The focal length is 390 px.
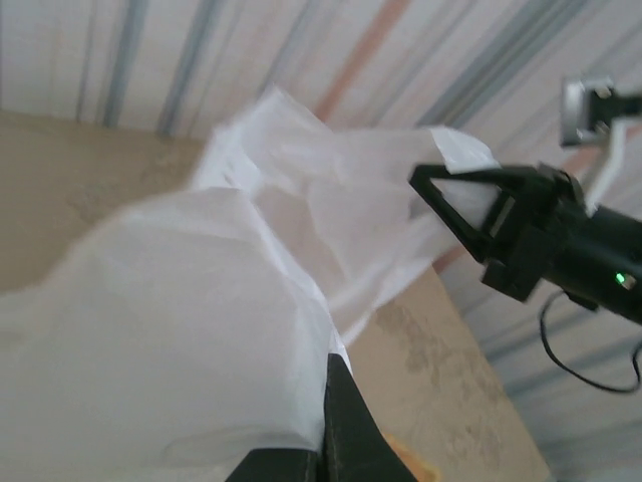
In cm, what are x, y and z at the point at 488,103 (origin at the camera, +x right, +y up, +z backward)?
(35.6, 27.9, -80.8)

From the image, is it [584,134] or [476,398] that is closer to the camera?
[584,134]

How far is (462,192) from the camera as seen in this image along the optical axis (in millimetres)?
266

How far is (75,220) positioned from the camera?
0.47 m

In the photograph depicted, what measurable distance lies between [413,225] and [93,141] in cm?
49.0

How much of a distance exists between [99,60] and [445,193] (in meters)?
0.48

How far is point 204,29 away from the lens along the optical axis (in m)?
0.52

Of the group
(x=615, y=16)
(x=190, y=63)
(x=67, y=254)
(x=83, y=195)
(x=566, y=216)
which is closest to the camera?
(x=566, y=216)

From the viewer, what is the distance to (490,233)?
0.839ft

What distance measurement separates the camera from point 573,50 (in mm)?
689

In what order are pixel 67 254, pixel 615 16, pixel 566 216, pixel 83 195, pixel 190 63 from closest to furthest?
pixel 566 216 → pixel 67 254 → pixel 83 195 → pixel 190 63 → pixel 615 16

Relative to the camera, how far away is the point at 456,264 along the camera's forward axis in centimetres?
86.6

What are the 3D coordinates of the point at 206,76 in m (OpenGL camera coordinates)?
(-0.166, 0.241, -0.582)

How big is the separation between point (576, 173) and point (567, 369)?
349mm

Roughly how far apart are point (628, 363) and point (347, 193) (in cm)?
64.8

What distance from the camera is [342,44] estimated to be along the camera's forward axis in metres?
0.63

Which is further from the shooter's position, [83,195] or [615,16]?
[615,16]

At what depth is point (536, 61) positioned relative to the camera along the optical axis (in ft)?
2.41

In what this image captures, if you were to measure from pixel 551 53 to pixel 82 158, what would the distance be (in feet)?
2.66

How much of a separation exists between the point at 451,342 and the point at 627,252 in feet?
1.78

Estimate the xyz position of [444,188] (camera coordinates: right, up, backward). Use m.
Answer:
(0.089, 0.035, -0.271)

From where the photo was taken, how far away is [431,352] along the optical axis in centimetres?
67.7

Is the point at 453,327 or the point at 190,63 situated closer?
the point at 190,63
